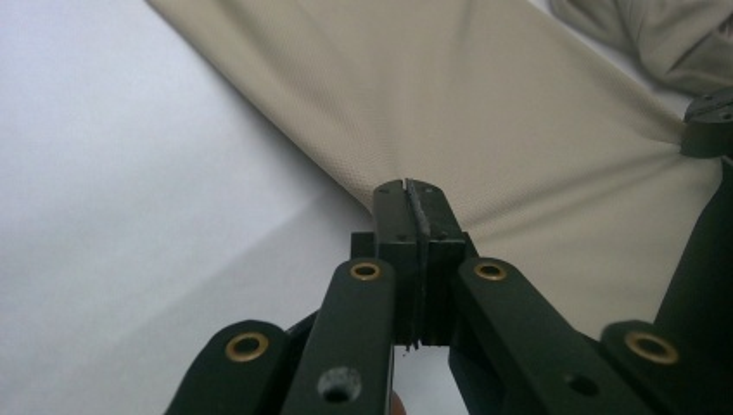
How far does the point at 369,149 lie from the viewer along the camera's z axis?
149 millimetres

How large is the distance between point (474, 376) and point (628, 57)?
0.266 meters

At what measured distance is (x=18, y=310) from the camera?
10.0 cm

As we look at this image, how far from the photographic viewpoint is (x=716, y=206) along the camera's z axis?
184 mm

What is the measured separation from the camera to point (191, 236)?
0.396ft

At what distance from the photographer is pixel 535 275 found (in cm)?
14.2

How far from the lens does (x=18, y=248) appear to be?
0.108m

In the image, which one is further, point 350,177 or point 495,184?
point 495,184

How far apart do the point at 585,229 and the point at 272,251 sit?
130mm

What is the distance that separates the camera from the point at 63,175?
0.121m

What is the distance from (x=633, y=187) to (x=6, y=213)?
9.61 inches

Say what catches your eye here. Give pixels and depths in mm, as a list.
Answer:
- trousers (483, 104): 185 mm

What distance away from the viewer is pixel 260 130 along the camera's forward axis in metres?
0.143

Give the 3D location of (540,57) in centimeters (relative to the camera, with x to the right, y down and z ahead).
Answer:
(9.8, -8.5, 21.1)

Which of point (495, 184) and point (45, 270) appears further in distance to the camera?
point (495, 184)

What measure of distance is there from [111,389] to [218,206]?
0.059 metres

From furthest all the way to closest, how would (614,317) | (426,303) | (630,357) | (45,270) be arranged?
1. (614,317)
2. (45,270)
3. (426,303)
4. (630,357)

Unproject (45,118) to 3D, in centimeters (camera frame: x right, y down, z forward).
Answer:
(-11.2, -3.1, 13.0)
